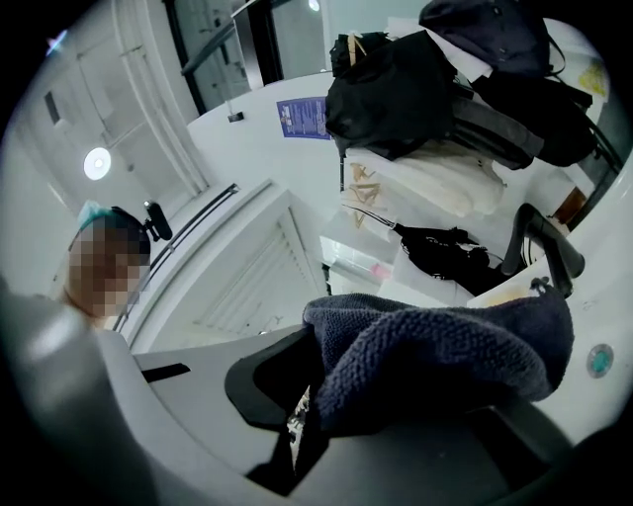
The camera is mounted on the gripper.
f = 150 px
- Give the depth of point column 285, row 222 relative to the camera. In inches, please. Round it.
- Estimated at 82in.
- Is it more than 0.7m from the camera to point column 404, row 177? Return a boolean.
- False
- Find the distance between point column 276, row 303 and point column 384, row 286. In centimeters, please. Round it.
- The distance is about 244cm.
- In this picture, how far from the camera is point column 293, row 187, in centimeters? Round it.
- That's 154cm.
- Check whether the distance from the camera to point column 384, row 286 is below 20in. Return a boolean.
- False
